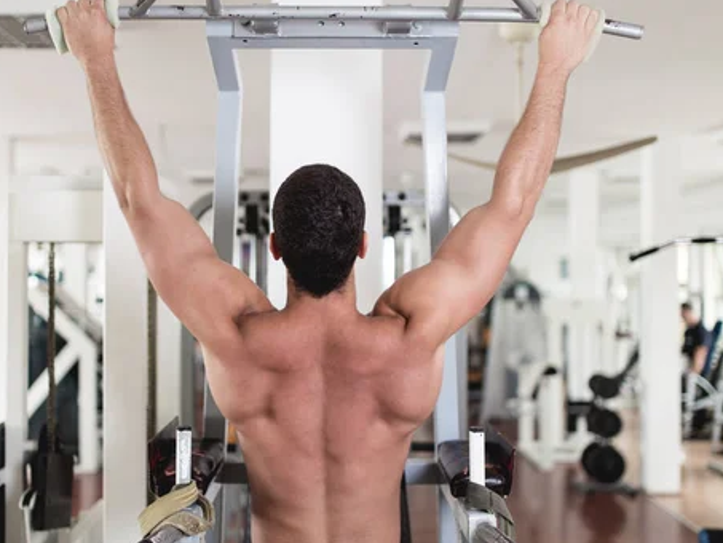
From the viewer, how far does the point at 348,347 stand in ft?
3.35

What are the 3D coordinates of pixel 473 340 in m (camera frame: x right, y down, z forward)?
(1.26, 0.79, 8.56)

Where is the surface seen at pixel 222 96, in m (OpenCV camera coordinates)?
(-0.25, -0.32, 1.36)

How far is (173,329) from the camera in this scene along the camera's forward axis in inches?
108

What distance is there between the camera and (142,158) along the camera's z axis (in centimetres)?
109

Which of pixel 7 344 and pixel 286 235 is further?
pixel 7 344

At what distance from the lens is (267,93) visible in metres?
3.88

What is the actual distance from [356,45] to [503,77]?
2476mm

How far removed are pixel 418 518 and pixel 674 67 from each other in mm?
2507

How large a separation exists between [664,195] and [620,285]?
4.02 meters

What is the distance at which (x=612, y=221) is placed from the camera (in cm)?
991

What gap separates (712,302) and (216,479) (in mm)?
7584

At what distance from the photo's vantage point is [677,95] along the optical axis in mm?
3900

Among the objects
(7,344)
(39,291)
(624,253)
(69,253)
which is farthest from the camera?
(624,253)

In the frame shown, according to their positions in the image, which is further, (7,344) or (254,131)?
(254,131)

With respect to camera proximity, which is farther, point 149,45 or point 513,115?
point 513,115

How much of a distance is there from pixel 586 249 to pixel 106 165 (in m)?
4.85

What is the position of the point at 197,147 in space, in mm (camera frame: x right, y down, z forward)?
(-1227, -922, 5561)

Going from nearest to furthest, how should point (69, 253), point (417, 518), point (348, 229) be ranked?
1. point (348, 229)
2. point (417, 518)
3. point (69, 253)

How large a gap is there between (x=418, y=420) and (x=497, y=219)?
312 millimetres

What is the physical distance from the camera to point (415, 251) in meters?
5.44

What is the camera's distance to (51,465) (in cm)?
181

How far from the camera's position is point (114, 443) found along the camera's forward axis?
5.00 ft
